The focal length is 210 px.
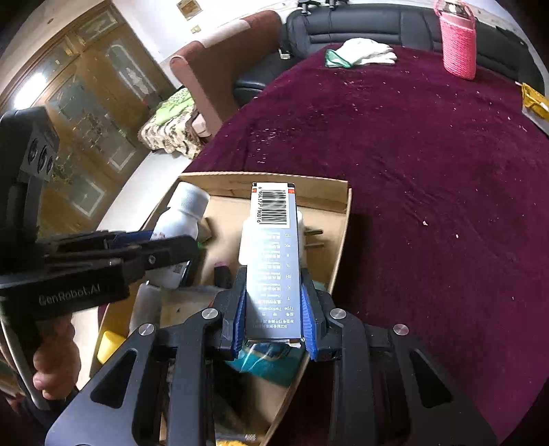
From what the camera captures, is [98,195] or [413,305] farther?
[98,195]

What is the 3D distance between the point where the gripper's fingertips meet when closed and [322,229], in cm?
7.2

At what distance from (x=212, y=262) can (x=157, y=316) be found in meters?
0.08

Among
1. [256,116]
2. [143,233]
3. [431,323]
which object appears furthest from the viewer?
[256,116]

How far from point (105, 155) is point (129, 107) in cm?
73.7

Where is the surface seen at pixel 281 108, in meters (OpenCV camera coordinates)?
(0.015, -0.188, 0.309)

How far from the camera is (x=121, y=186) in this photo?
7.668ft

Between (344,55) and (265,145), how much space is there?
0.959ft

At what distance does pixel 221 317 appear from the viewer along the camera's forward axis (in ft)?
0.26

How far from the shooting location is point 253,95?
109.2 centimetres

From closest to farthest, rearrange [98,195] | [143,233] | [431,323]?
[431,323] < [143,233] < [98,195]

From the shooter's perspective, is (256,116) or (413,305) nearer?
(413,305)

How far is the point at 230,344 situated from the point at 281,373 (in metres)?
0.07

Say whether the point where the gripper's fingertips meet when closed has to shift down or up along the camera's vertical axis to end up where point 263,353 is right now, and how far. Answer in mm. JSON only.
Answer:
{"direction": "down", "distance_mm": 44}

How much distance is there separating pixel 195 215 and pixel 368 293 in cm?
14.3

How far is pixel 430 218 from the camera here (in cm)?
14.7

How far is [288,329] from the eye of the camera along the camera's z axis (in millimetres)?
90

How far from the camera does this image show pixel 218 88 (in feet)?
3.52

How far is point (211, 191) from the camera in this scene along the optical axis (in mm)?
238

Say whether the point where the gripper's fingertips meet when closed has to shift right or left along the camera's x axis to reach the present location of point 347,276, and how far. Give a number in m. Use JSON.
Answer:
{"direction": "right", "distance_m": 0.058}

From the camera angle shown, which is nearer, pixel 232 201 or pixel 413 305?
pixel 413 305

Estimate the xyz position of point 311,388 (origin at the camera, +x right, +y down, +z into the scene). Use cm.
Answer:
(2.9, 12.1, 11.9)

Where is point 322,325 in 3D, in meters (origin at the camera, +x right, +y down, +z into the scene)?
(0.020, 0.039, 0.074)

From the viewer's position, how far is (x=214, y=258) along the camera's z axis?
0.655ft

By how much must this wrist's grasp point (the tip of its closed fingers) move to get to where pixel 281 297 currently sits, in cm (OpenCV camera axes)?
(0.4, -0.1, -3.1)

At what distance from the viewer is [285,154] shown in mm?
251

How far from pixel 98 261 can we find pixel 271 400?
0.15 meters
